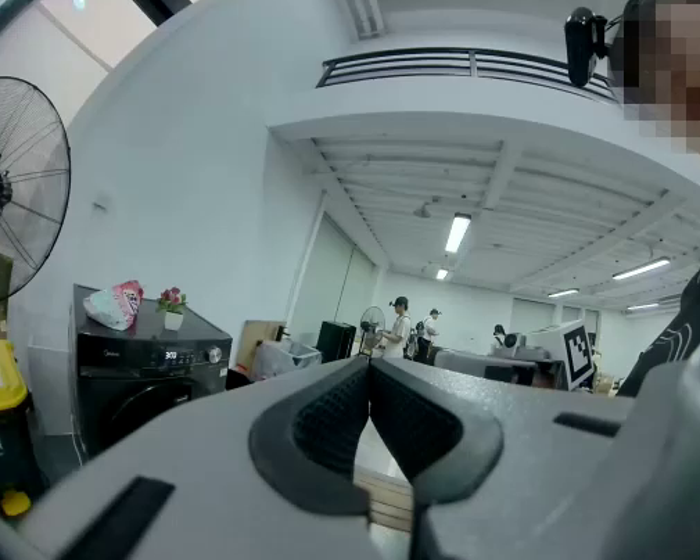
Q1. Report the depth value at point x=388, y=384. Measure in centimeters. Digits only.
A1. 9.1

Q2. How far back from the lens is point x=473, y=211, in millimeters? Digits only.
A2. 2298

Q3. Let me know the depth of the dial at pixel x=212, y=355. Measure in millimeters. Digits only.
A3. 742

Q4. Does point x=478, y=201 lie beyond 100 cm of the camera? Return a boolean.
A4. True

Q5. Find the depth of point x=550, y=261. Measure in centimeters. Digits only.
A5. 294.7

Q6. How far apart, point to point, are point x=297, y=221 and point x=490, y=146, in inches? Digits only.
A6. 82.1

